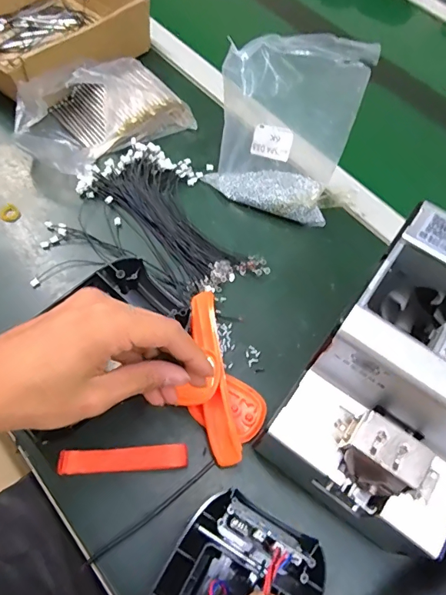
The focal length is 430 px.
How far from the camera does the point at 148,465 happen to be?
13.13 inches

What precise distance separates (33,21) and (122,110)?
0.255m

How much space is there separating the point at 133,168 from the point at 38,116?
4.78 inches

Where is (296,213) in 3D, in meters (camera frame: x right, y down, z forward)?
(0.078, -0.089, 0.452)

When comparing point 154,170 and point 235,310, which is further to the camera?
point 154,170

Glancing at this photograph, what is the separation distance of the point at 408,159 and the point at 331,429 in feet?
2.488

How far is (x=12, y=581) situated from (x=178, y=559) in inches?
10.84

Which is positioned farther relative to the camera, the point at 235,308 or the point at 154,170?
the point at 154,170

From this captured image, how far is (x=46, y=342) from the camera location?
9.28 inches

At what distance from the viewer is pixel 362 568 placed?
12.51 inches

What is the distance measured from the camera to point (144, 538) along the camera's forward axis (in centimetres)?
31.5

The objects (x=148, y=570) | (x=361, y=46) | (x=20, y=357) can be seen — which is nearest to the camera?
(x=20, y=357)

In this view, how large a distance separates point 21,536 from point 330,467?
1.184 ft

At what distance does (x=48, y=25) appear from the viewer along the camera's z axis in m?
0.595

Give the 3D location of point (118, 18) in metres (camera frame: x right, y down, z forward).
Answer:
(-0.125, -0.333, 0.512)

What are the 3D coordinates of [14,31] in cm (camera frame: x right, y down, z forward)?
(-28.1, -35.9, 57.8)

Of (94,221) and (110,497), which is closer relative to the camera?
(110,497)

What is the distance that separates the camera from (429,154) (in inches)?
33.61

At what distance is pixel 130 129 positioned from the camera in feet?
1.568

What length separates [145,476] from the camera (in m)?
0.332

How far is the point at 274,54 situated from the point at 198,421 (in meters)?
0.336

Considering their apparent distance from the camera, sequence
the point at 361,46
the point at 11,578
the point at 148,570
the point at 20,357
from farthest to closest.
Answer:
the point at 11,578
the point at 361,46
the point at 148,570
the point at 20,357

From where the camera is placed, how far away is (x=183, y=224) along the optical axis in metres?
0.444
